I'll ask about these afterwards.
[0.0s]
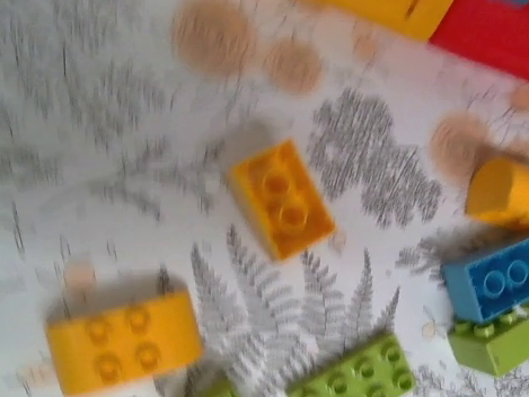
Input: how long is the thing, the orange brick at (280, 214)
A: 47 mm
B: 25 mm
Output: A
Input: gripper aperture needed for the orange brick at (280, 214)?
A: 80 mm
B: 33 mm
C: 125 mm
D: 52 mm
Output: B
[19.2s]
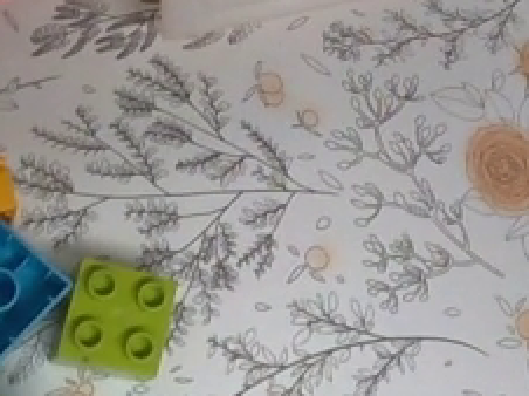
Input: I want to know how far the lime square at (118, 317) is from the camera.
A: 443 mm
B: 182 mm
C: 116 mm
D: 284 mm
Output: D
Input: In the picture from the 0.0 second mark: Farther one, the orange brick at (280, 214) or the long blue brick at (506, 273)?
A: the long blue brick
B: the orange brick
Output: A
